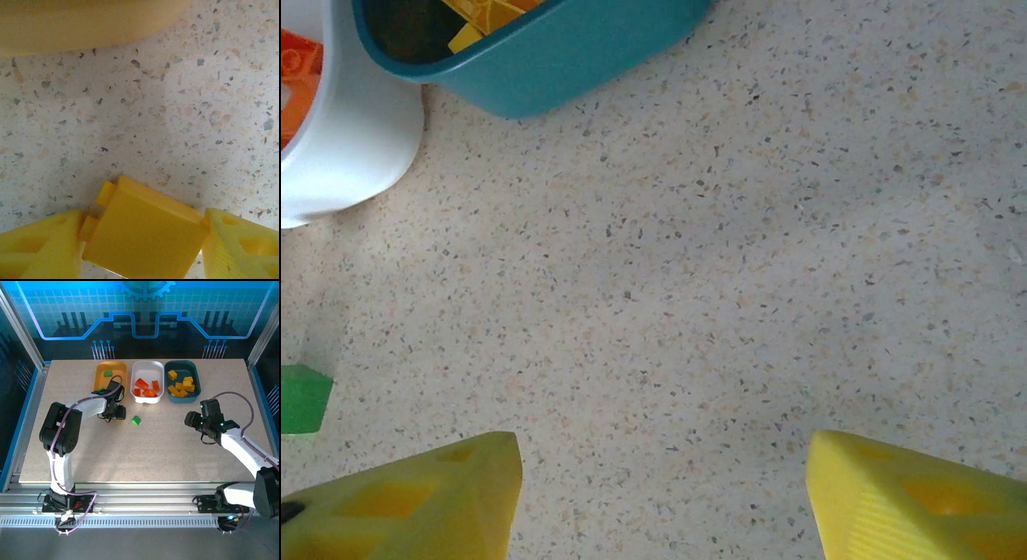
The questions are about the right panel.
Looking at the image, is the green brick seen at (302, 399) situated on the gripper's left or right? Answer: left
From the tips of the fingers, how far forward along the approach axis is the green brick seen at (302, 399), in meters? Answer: 0.131
